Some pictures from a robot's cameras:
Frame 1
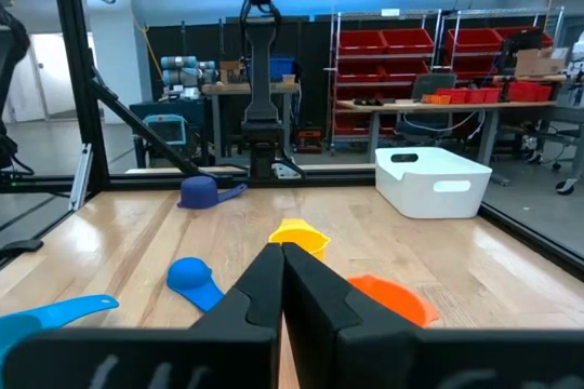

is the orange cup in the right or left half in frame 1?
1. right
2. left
1. right
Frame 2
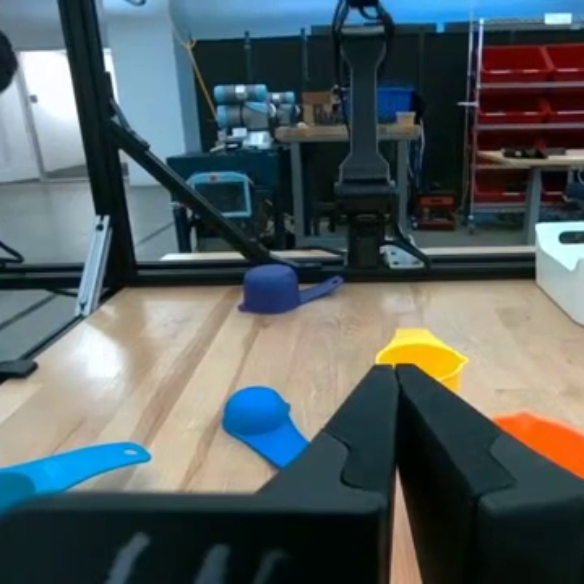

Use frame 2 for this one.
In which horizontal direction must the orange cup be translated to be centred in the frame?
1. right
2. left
2. left
